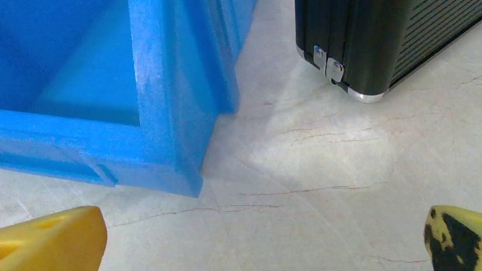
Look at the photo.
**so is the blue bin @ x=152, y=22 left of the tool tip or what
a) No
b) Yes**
b) Yes

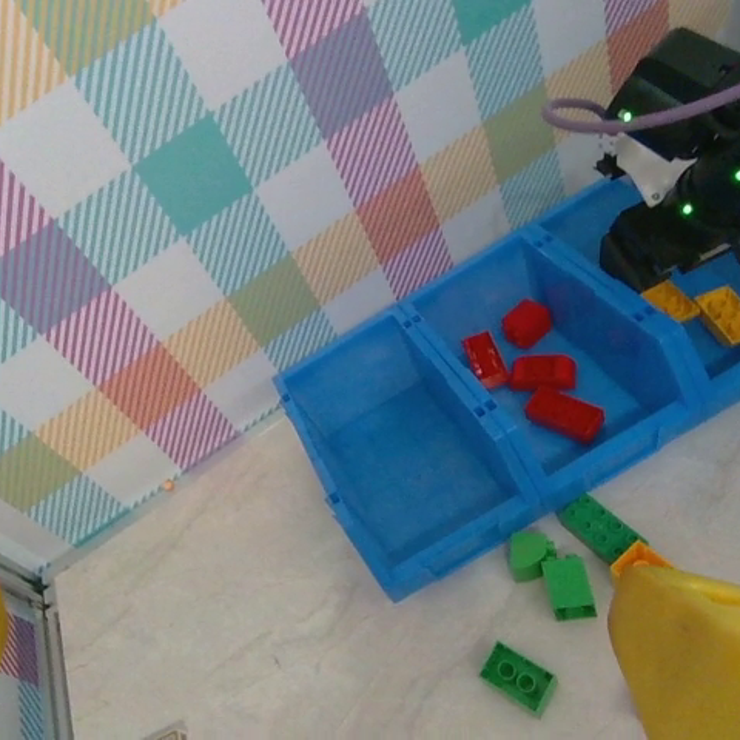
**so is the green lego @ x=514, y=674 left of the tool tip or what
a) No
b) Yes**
a) No

